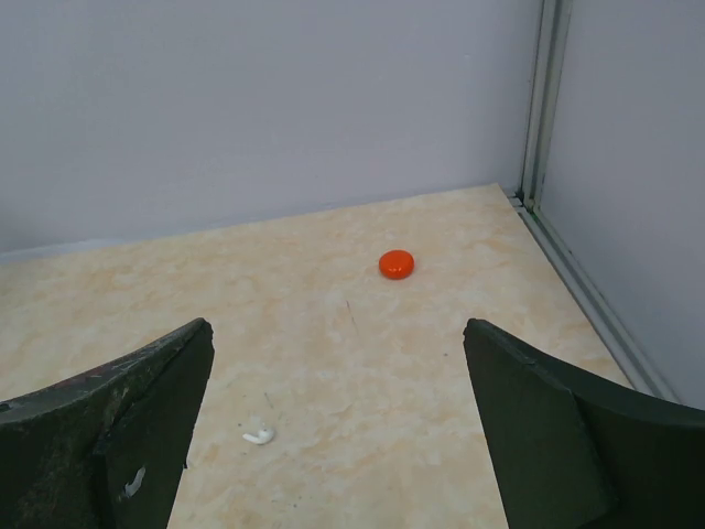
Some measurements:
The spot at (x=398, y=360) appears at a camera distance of 19.3 in.
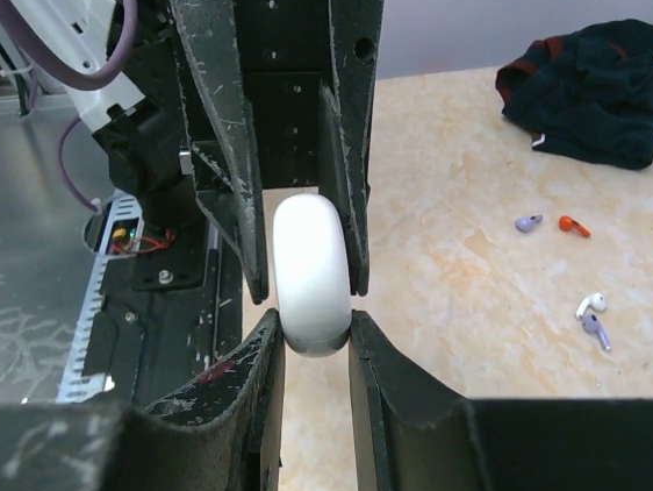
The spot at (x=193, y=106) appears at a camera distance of 6.8 in.
